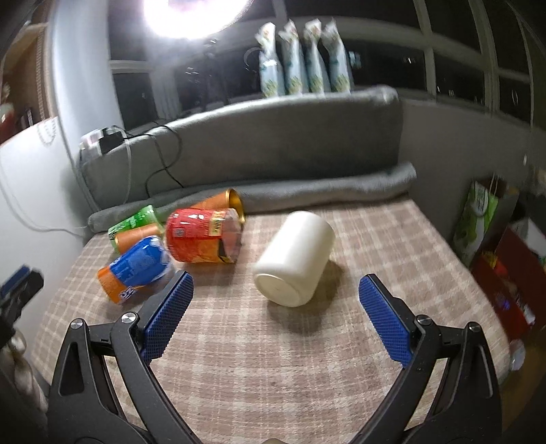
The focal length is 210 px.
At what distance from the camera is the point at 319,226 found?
24.1 centimetres

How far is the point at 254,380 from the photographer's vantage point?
0.158 metres

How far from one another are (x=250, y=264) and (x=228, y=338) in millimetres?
118

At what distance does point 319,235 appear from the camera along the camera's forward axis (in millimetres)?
234

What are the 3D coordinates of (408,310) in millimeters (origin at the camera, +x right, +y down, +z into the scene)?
(58, 41, 71)

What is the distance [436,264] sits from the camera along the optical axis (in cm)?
22.3

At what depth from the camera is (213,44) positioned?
0.362 metres

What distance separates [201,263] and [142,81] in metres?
1.100

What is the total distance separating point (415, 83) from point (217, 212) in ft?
4.532

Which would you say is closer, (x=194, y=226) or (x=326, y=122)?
(x=194, y=226)

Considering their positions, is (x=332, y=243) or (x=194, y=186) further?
(x=194, y=186)

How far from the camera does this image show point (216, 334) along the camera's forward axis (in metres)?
0.207

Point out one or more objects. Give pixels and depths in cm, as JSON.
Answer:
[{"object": "white cup", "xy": [294, 258], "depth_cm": 20.4}]

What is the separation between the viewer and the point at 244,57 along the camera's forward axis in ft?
2.926

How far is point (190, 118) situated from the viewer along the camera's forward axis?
14.72 inches

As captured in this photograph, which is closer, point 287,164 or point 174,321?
point 174,321

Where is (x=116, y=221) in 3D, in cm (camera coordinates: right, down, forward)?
(-40.8, 1.4, 43.1)

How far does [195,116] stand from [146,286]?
0.338 metres
